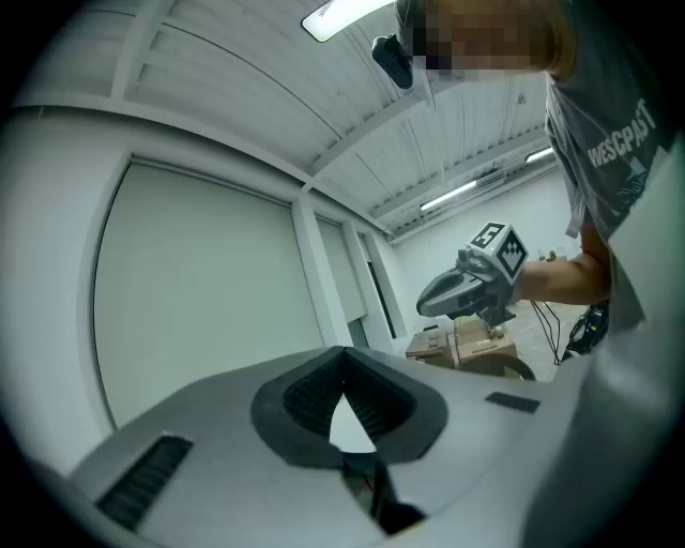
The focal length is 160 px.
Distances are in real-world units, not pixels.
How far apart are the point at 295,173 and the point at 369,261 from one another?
1950 millimetres

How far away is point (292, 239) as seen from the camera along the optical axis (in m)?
1.545

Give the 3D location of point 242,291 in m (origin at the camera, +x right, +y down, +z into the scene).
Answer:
(-0.660, 0.132, 0.962)

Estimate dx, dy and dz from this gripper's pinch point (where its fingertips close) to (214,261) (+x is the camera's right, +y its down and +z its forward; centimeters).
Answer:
(-82.2, -11.6, 76.1)

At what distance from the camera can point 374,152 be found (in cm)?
166.6

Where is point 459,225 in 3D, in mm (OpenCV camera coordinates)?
(2818, -1120, 3333)

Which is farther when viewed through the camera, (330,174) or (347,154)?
(330,174)

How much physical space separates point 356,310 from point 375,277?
1100mm

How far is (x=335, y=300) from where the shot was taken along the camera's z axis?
147.0cm

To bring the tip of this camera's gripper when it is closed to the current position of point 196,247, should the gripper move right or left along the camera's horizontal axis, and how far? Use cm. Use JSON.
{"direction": "left", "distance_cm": 91.1}

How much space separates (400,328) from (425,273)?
1.746 metres

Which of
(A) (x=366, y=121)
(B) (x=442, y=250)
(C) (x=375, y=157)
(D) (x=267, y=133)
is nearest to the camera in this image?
(D) (x=267, y=133)

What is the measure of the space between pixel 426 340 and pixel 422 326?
1862 mm

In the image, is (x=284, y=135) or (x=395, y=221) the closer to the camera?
(x=284, y=135)

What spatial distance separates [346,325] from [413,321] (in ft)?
7.685

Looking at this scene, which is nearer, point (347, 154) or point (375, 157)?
point (347, 154)

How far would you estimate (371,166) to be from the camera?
188.1 cm

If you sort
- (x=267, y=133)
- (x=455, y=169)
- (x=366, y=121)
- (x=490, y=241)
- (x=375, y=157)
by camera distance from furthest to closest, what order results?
(x=455, y=169) → (x=375, y=157) → (x=366, y=121) → (x=267, y=133) → (x=490, y=241)

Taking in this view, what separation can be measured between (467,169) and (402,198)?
122.5 centimetres

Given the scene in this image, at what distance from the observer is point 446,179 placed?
2.183 meters

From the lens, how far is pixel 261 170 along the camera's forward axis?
123.2 cm

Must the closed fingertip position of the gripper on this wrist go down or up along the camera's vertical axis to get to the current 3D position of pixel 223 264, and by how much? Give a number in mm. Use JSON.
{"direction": "up", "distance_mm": 97}

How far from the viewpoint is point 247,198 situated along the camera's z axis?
124.7cm

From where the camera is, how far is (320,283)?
1413mm

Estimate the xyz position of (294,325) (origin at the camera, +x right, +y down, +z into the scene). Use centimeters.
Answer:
(-37.2, 42.2, 119.2)

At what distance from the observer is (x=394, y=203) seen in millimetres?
2751

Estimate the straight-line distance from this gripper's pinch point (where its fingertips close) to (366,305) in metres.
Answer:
2.140
